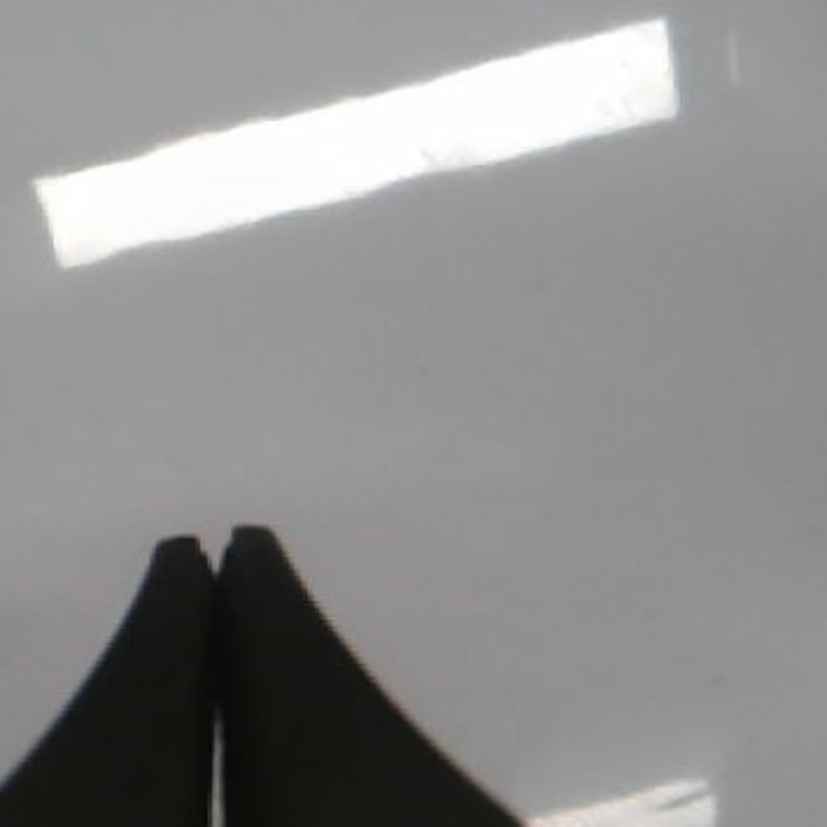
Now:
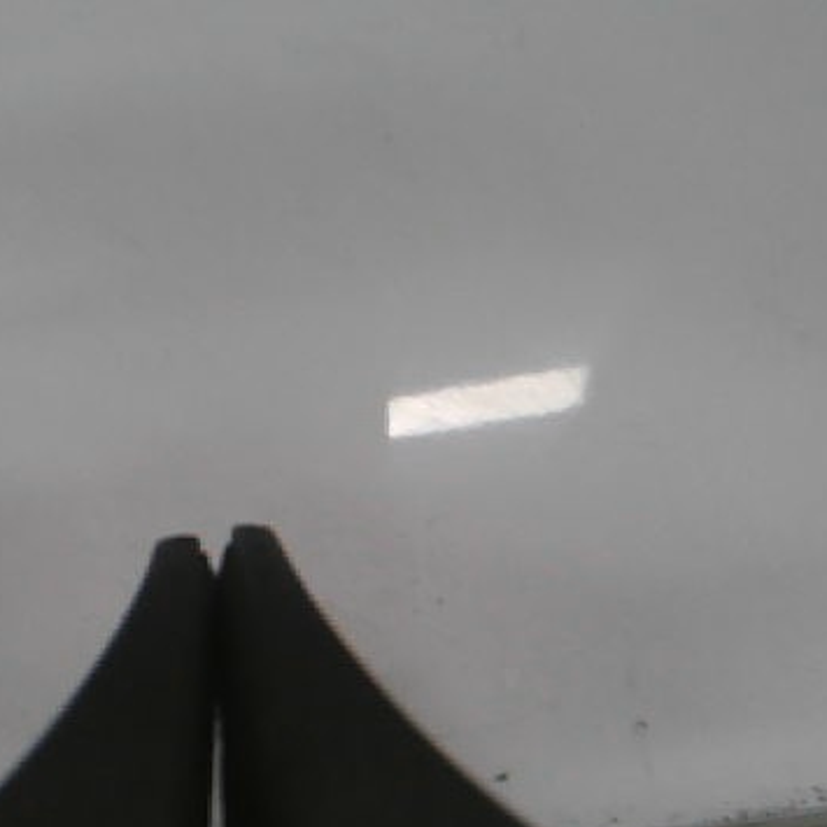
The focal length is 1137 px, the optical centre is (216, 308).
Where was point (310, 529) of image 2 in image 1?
hidden
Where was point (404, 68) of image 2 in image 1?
[441, 311]
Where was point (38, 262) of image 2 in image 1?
[95, 488]
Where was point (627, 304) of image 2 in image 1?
[675, 534]
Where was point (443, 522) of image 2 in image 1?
[500, 769]
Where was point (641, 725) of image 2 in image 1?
out of view
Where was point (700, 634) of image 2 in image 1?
out of view
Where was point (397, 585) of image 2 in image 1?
out of view
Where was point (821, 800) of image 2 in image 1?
out of view
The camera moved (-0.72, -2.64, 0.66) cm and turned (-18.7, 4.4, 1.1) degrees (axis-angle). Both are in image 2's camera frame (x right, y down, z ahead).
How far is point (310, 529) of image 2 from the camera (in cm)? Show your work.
In image 1: hidden, so can't triangulate
Depth ≈ 19.5 cm
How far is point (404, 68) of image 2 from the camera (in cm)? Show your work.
In image 1: (441, 311)
Lens distortion: small
Corrected for the turn = (441, 311) rotated by (18.7, -4.4, -1.1) degrees = (357, -75)
Disparity in y = -75 - 68 = -143 px
Pixels from centre = -75 - 308 = -383 px
Depth = (focal length * move down - pixels from centre * move ahead) / disparity = (1137 * (-2.64) - (-383) * 0.66) / (-143) = (-3001.68 - (-252.78)) / (-143) = -2748.9 / (-143) = 19.2 cm
